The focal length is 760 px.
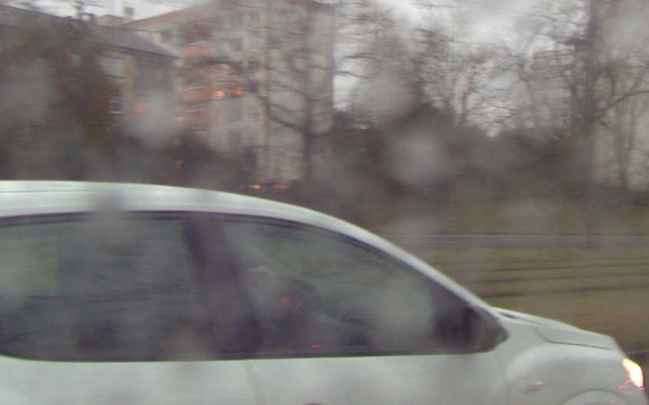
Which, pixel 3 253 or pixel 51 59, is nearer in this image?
pixel 3 253

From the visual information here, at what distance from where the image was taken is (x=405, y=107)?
39.2 metres

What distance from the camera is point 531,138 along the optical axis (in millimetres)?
41688

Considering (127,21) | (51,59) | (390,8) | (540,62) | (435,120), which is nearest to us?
(390,8)

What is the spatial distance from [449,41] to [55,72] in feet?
68.2

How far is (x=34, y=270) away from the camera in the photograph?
6.95ft

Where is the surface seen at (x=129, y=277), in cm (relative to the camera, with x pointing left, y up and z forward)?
(57, -21, 219)

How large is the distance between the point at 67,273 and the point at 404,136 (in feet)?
119

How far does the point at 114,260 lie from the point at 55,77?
32.4m

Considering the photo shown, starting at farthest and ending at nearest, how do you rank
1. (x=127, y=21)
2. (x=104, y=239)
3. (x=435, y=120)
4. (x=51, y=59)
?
(x=435, y=120)
(x=51, y=59)
(x=127, y=21)
(x=104, y=239)

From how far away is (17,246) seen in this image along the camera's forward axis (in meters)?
2.00

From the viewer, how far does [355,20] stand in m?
6.80

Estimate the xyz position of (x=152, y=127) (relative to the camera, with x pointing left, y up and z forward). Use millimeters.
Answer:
(8169, 3395, 35112)

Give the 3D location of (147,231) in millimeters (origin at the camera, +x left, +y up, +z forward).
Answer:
(521, -82, 2186)

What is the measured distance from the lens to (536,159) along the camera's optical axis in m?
42.6

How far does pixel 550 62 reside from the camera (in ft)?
172

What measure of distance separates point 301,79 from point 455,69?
1446cm

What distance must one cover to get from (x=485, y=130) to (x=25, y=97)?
914 inches

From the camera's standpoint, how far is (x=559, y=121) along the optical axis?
138ft

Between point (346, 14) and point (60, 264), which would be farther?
point (346, 14)

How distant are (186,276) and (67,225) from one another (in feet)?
1.22

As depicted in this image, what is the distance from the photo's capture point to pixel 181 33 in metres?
16.0
